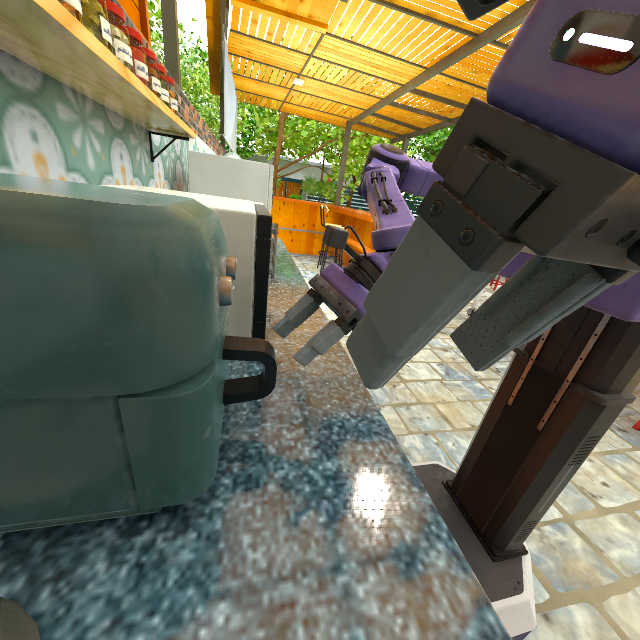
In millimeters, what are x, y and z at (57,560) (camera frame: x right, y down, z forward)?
(-240, 220, 253)

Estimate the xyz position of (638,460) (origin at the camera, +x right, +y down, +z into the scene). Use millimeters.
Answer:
(1844, 814, 1598)

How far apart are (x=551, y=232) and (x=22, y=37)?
26.56 inches

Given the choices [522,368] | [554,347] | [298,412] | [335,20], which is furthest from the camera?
[335,20]

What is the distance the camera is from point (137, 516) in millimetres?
294

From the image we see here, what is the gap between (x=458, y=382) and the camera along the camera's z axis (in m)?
2.094

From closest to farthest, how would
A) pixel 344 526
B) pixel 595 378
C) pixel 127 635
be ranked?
pixel 127 635 → pixel 344 526 → pixel 595 378

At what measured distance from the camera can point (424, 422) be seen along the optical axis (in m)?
1.645

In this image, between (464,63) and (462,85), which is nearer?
(464,63)

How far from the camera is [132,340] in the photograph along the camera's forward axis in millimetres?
204

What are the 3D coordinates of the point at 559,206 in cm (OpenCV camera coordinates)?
(5.3, -2.5, 6.1)

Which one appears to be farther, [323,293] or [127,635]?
[323,293]

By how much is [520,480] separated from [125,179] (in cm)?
146.9

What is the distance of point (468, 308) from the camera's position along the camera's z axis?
3.862 metres

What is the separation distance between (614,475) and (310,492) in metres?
2.038

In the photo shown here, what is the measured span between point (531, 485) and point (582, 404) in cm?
26.3

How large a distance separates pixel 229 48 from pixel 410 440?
159.47 inches

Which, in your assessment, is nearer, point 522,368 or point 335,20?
point 522,368

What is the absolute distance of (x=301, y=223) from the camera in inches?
212.26

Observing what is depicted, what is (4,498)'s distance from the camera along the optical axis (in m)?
0.237

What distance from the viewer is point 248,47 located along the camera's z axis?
9.270ft

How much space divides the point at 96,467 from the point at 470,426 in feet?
6.150

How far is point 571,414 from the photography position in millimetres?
624
